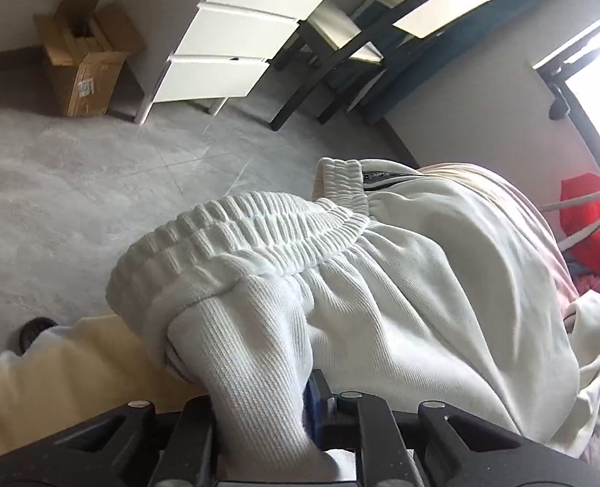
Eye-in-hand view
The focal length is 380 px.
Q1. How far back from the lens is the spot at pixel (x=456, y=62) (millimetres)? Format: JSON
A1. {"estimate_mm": 1597}

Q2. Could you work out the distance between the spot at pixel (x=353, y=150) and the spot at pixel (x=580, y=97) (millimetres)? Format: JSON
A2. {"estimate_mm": 1206}

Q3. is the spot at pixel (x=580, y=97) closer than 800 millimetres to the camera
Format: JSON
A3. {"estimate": false}

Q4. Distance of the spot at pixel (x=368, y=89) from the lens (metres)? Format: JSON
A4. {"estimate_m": 1.716}

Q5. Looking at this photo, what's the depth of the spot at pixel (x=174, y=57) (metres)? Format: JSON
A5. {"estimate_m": 0.841}

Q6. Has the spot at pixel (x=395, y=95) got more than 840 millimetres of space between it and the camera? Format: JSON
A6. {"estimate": true}

